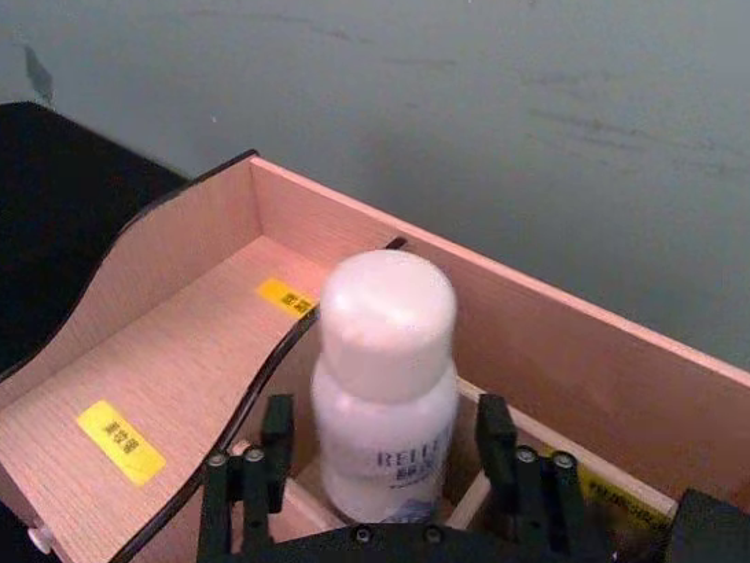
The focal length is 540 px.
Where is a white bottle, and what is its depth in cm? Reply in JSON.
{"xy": [383, 379], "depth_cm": 13.6}
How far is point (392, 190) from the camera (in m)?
0.379
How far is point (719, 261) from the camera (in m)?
0.262
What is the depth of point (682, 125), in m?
0.240
